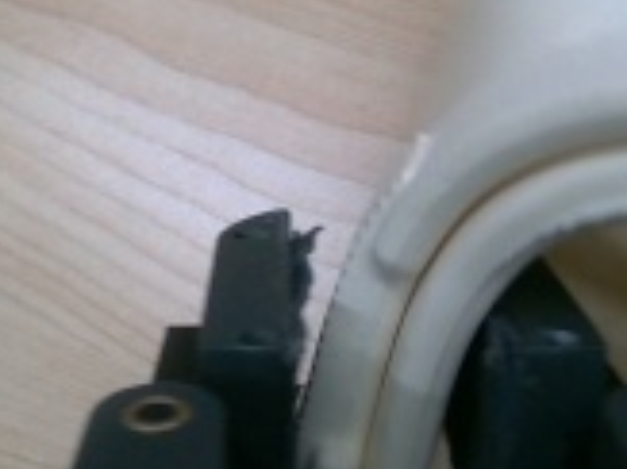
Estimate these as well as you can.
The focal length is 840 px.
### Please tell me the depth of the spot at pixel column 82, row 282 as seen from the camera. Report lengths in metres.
0.184 metres.

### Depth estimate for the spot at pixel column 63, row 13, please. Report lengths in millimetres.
Its depth is about 213 millimetres.

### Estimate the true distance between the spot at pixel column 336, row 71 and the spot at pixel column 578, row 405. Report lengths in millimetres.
131 millimetres or so.

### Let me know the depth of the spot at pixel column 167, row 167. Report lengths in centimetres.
19.1 centimetres from the camera.

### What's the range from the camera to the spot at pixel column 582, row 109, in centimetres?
That's 7.5 centimetres.

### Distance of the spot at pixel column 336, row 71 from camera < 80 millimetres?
Nope.

